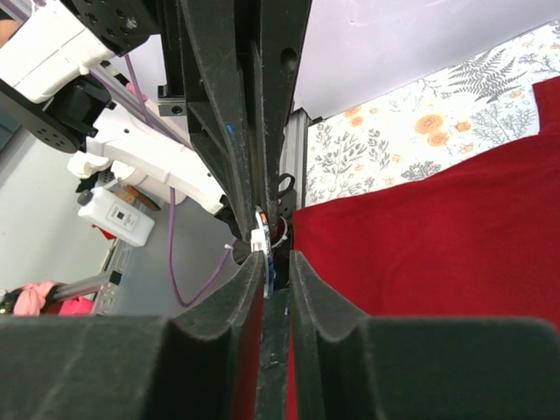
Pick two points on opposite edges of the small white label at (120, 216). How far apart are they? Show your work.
Real size: about 6.5 cm
Opposite edges: (109, 210), (134, 224)
Apparent size = sqrt((134 - 109)^2 + (224 - 210)^2) = 29 px
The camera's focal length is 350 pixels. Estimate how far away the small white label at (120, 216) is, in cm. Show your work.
Distance from the camera = focal length * real size / apparent size = 350 * 6.5 / 29 = 78.4 cm
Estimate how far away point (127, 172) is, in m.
0.746
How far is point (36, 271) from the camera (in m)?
1.606
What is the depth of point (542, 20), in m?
0.584
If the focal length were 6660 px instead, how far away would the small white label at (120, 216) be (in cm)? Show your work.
Distance from the camera = focal length * real size / apparent size = 6660 * 6.5 / 29 = 1492.8 cm
